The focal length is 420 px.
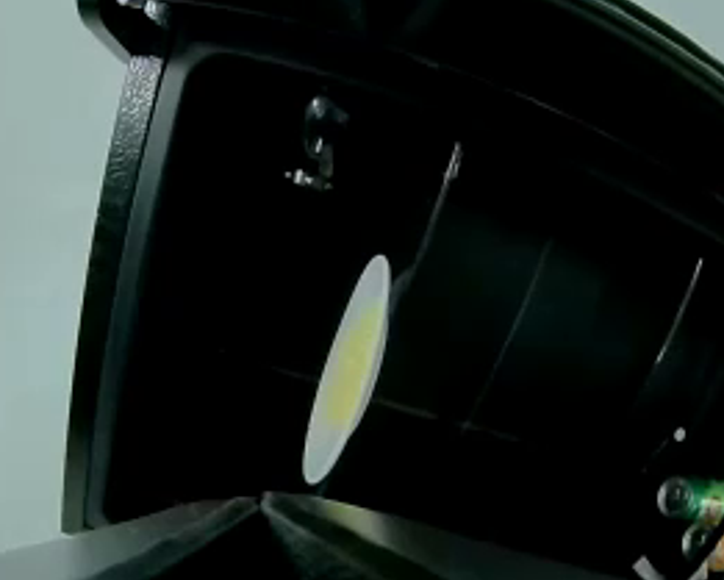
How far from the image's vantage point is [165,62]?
0.179 meters

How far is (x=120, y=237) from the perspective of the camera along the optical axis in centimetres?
19.8

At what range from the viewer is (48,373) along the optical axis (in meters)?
0.739

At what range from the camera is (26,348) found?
758mm

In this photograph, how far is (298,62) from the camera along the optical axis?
182mm

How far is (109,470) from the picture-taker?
0.753 feet

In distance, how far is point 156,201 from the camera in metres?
0.196

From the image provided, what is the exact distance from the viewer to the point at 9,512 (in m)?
0.514

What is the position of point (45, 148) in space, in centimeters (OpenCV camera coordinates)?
(-78.8, -37.2, 84.3)

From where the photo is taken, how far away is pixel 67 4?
2.093 ft
